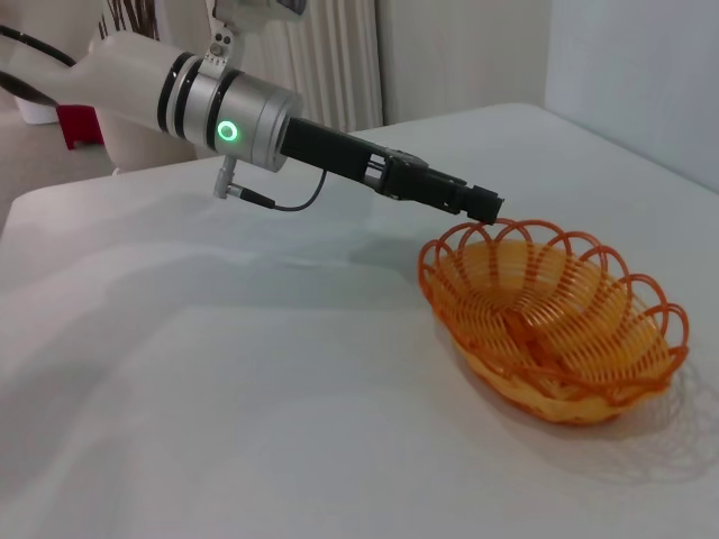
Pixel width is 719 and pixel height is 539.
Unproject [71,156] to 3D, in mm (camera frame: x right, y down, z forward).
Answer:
(-1119, -433, 2602)

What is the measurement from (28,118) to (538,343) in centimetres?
308.6

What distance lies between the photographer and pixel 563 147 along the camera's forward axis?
2.301 ft

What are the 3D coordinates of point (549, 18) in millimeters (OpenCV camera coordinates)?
(208, -286, 778)

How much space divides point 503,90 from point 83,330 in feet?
3.536

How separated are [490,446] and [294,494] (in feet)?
0.333

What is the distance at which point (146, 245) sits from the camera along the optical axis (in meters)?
0.578

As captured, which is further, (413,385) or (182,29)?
(182,29)

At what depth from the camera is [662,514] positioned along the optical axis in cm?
30.7

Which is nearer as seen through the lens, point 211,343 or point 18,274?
point 211,343

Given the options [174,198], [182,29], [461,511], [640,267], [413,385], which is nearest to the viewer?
[461,511]

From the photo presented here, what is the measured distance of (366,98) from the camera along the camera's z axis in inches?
80.02

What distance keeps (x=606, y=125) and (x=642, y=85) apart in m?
0.068

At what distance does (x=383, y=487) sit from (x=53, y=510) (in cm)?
16.2

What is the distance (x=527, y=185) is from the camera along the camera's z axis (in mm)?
625

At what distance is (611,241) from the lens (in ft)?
1.720

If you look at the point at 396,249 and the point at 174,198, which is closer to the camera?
the point at 396,249

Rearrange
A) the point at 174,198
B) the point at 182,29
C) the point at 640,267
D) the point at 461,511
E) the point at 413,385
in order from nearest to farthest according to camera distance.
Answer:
1. the point at 461,511
2. the point at 413,385
3. the point at 640,267
4. the point at 174,198
5. the point at 182,29

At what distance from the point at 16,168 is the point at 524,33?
2.012 metres

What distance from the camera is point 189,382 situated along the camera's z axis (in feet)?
1.360

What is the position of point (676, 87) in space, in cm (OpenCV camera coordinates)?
(27.8, -16.5, 61.5)

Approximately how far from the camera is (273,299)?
19.24 inches

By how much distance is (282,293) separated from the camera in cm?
49.4
